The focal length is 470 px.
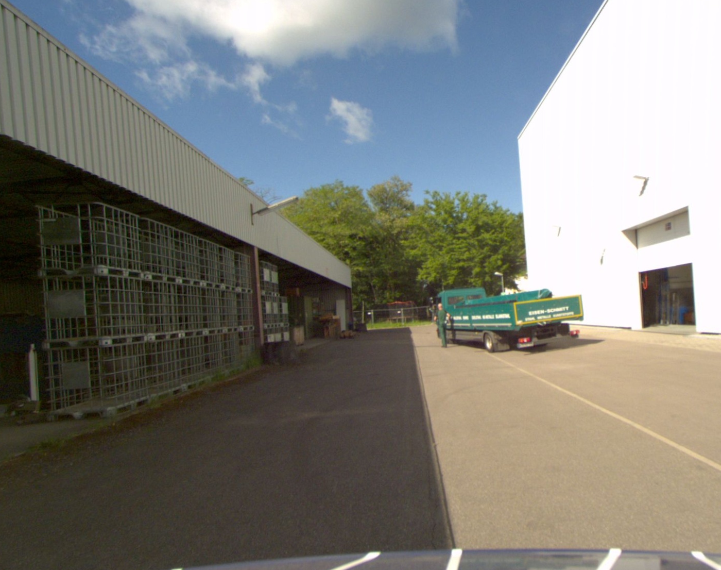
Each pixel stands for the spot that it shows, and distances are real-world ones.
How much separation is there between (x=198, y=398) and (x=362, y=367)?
5199 mm

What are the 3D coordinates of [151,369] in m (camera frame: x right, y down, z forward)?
(-4.12, 1.79, 10.73)

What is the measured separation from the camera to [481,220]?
50965mm

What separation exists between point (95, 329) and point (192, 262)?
9.26ft

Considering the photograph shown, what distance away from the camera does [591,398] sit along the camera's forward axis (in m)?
7.53

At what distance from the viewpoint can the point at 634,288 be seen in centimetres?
1845

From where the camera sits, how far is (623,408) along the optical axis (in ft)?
21.4

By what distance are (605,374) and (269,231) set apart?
12.6m

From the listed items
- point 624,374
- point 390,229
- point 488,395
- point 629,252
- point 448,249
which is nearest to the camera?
point 488,395

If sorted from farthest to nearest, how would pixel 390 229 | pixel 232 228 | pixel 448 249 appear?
pixel 390 229 → pixel 448 249 → pixel 232 228

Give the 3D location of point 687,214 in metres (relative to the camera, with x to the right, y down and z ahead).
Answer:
(11.71, -2.60, 14.93)

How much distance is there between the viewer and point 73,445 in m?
7.35

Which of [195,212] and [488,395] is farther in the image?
[195,212]

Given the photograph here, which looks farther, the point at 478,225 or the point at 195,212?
the point at 478,225

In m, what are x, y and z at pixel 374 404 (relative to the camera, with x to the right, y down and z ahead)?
(0.34, 2.20, 8.63)

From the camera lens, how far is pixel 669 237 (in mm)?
16112

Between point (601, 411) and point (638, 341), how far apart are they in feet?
32.2

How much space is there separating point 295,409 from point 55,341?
12.5 feet

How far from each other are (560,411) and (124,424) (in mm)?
7042

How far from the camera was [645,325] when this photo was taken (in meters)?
18.5

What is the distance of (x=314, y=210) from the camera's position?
51856mm

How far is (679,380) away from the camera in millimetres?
7969

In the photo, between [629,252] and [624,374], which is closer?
[624,374]
